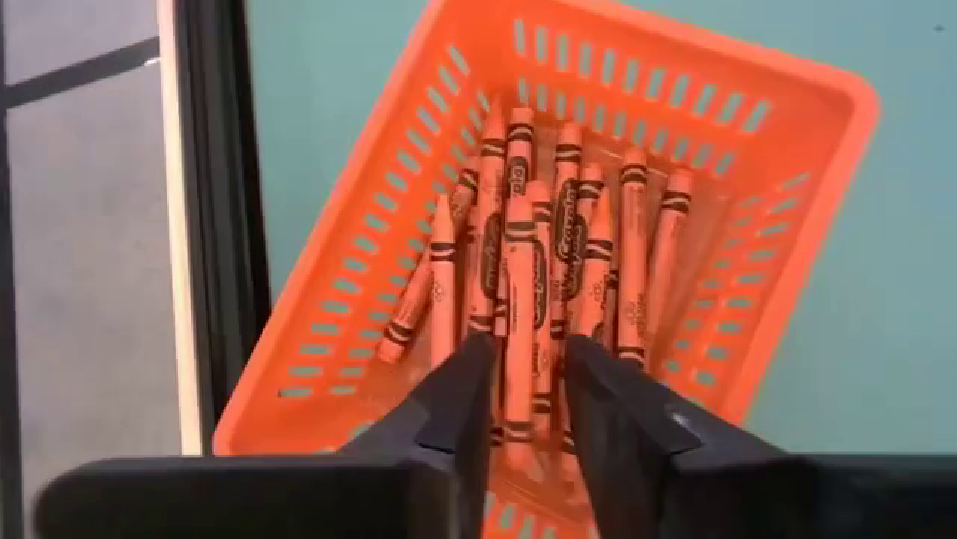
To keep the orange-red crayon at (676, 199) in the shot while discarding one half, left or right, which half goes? left
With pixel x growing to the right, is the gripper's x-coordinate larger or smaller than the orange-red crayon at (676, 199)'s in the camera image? smaller
